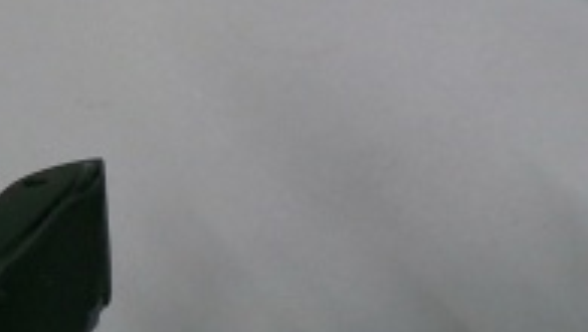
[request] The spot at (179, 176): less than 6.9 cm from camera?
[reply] No
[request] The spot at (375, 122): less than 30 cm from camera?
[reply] Yes
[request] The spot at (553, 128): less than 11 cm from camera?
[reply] No
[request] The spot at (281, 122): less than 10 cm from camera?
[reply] No
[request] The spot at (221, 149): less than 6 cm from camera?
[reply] No
